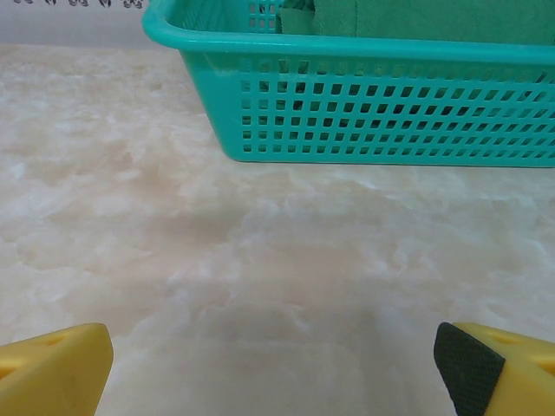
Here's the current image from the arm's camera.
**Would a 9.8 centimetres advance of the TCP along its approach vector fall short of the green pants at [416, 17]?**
Yes.

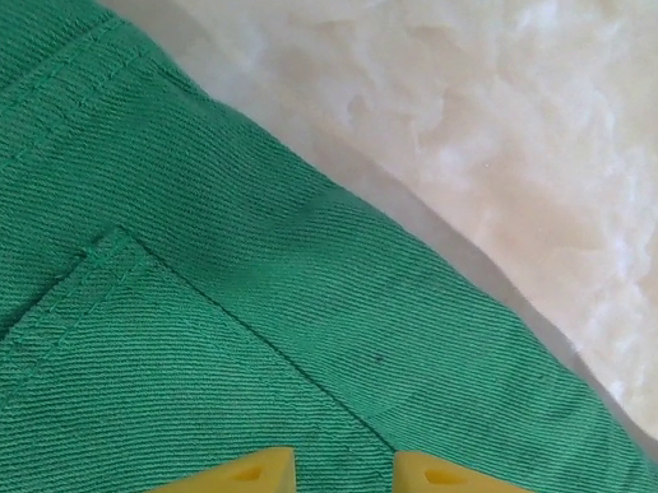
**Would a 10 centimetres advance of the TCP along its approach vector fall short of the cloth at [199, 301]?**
No.

